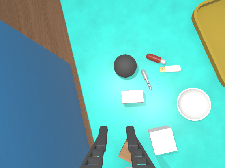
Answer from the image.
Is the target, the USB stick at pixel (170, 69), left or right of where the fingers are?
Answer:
right
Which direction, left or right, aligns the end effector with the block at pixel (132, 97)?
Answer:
right
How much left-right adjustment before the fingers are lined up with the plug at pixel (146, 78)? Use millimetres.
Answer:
right by 77 millimetres
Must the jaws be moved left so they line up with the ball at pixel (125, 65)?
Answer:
no
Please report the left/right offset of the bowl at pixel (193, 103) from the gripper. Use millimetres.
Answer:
right by 192 millimetres
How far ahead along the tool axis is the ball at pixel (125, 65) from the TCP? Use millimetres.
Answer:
around 220 millimetres
